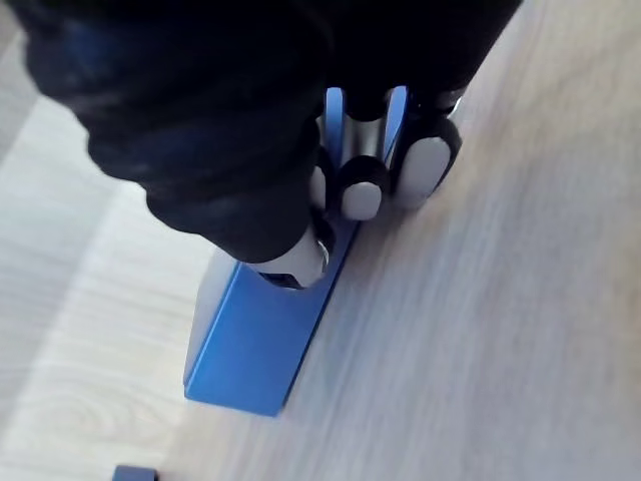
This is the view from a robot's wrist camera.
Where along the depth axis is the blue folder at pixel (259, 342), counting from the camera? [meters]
Its depth is about 0.145 meters.
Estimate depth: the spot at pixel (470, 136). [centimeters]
11.1 centimeters, roughly.
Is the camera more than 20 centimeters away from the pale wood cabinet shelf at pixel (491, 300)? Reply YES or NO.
NO
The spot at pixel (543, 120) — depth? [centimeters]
Somewhere near 8.6 centimeters.
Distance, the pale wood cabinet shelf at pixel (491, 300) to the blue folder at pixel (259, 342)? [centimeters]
Best guess: 10.2 centimeters.
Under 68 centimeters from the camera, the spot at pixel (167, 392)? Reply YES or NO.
YES
